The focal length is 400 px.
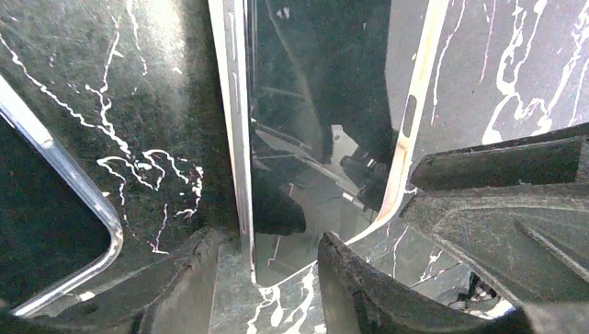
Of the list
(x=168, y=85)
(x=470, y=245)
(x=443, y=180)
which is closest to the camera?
(x=168, y=85)

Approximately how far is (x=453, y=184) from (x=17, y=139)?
0.488 feet

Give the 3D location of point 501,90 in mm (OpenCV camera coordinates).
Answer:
(101, -37, 201)

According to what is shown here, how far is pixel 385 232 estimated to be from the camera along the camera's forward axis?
216 millimetres

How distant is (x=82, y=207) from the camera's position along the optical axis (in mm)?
105

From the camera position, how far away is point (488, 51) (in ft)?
0.591

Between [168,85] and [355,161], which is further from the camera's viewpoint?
[355,161]

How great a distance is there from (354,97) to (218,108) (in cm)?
5.0

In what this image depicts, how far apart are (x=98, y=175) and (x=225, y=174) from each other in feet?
0.136

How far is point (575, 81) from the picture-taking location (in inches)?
9.32

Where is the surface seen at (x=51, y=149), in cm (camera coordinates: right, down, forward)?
(-5.9, -0.4, 9.3)

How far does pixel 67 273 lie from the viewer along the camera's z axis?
113 millimetres

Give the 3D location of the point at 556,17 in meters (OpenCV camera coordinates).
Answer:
(0.121, -0.069, 0.194)

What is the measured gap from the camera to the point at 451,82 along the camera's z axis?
17.8 cm

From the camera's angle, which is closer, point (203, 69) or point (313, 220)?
point (203, 69)

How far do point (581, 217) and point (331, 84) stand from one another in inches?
3.24

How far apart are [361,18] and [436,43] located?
4.7cm

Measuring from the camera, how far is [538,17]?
0.613 feet

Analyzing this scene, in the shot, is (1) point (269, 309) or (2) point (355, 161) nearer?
(2) point (355, 161)

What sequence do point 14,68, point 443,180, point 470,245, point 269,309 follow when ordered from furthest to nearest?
point 269,309
point 443,180
point 470,245
point 14,68

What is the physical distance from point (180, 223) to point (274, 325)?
98mm

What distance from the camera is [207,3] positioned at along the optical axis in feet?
0.349

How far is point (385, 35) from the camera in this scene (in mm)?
137
